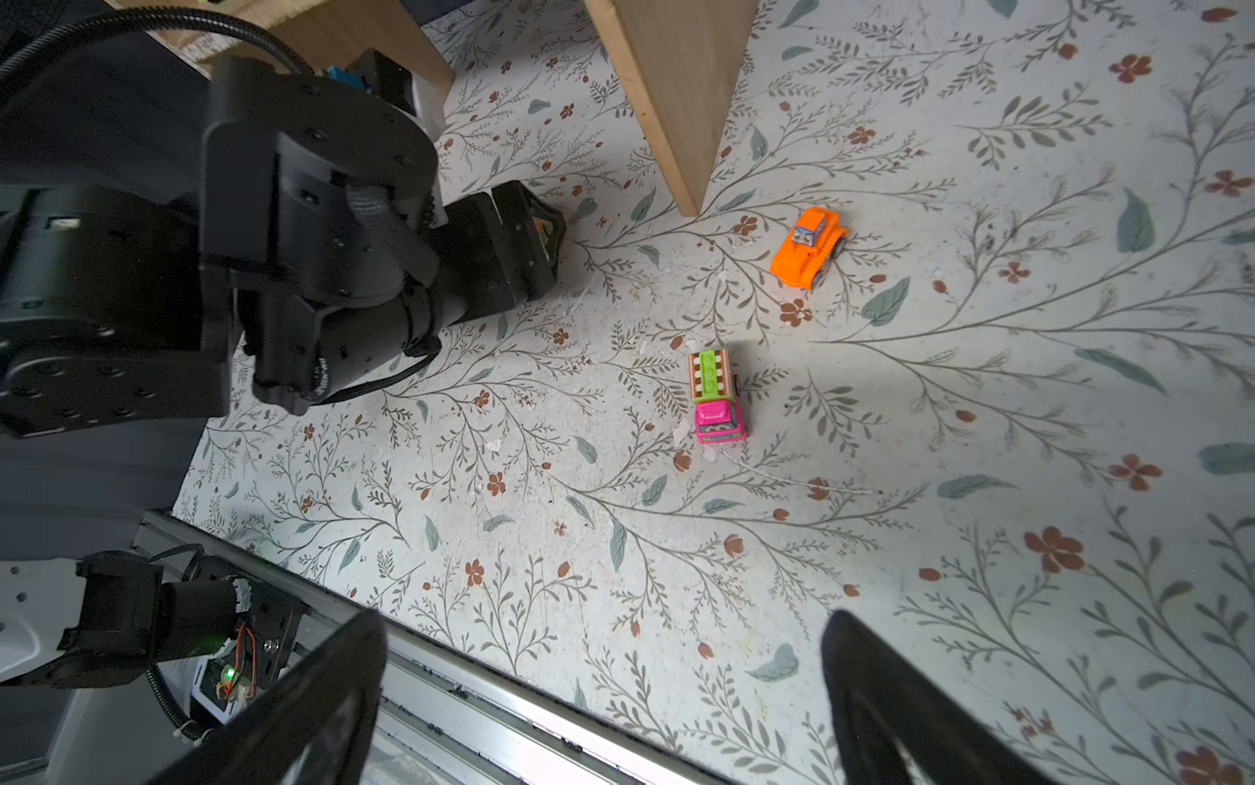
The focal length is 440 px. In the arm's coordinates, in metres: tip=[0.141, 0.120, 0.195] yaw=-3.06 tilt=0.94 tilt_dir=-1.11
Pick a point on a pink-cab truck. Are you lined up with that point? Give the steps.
Pink-cab truck: at (712, 380)
Where the gripper would land if lowered vertically: (750, 592)
Offset right in the picture ≈ -0.002 m
Offset up in the picture ≈ 0.110 m
Picture right, in the arm's axes = (cos(yaw), sin(yaw)) = (cos(-3.06), sin(-3.06)) = (-0.997, -0.082)
Picture up, in the arm's axes = (-sin(yaw), cos(yaw)) = (0.082, -0.997)
Move = offset right * picture right + offset up * picture up = -0.002 * (-0.997, -0.082) + 0.110 * (0.082, -0.997) = (0.011, -0.110) m
New position = tip + move = (0.141, 0.120) + (0.011, -0.110) = (0.152, 0.010) m
Length of the move = sqrt(0.011^2 + (-0.110)^2) = 0.111 m
Lined up (within 0.02 m)? 0.111 >= 0.02, so no
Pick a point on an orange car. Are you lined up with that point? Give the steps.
Orange car: at (817, 238)
Where the gripper would land if lowered vertically: (750, 592)
Offset right in the picture ≈ 0.067 m
Offset up in the picture ≈ 0.185 m
Picture right, in the arm's axes = (cos(yaw), sin(yaw)) = (cos(-3.06), sin(-3.06)) = (-0.997, -0.082)
Picture up, in the arm's axes = (-sin(yaw), cos(yaw)) = (0.082, -0.997)
Move = offset right * picture right + offset up * picture up = 0.067 * (-0.997, -0.082) + 0.185 * (0.082, -0.997) = (-0.052, -0.190) m
New position = tip + move = (0.141, 0.120) + (-0.052, -0.190) = (0.089, -0.070) m
Length of the move = sqrt((-0.052)^2 + (-0.190)^2) = 0.197 m
Lined up (within 0.02 m)? 0.197 >= 0.02, so no
